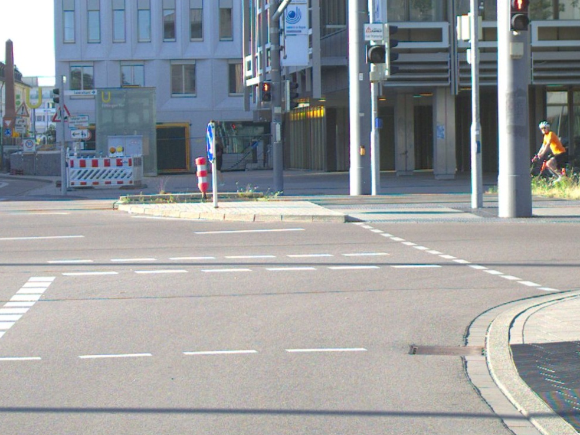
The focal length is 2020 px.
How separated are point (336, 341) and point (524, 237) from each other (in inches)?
464

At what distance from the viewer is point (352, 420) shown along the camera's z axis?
10.4 m

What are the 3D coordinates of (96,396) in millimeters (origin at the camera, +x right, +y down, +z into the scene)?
(-1089, 1002, 11405)

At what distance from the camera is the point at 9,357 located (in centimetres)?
1331

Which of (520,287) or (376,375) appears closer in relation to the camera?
(376,375)

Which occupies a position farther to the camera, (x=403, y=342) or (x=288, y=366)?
(x=403, y=342)

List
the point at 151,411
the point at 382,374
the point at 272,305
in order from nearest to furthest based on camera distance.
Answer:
the point at 151,411 → the point at 382,374 → the point at 272,305

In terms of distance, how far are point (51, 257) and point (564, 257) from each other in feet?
19.1

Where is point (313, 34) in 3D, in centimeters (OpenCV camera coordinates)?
(78, -601, 6679)

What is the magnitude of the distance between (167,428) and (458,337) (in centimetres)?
477

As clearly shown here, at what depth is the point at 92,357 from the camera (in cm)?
1333

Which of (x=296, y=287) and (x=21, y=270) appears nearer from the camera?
(x=296, y=287)

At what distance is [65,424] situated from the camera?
1040cm

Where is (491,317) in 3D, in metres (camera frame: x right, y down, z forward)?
(1.58, 0.78, 15.91)

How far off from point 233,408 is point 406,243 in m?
14.1

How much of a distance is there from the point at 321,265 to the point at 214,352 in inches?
323

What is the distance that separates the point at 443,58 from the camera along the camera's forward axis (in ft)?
215

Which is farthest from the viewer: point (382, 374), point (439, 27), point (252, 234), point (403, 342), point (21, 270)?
point (439, 27)

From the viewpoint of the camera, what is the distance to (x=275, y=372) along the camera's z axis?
12.6 metres

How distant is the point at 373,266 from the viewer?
21592 mm

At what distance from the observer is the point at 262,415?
10.6 meters

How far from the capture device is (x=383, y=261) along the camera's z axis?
72.4 ft

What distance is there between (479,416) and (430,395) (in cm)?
88
